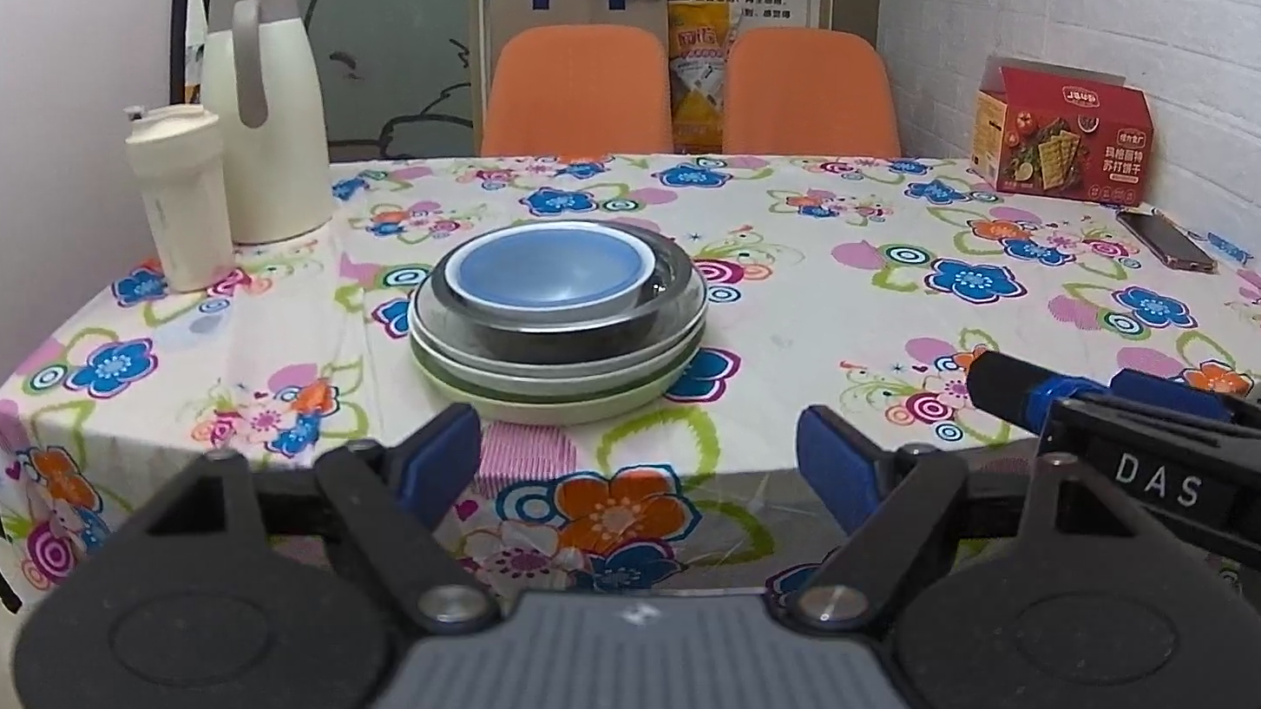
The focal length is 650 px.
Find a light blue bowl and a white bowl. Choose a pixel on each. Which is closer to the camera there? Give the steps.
Light blue bowl: pixel (566, 270), depth ≈ 40.1 cm
White bowl: pixel (479, 379), depth ≈ 31.6 cm
Compare the depths: 31.6 < 40.1
Closer: white bowl
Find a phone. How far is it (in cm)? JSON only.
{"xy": [1154, 231], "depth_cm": 58.2}
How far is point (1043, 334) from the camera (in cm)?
40.8
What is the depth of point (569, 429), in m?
0.325
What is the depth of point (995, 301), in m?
0.460
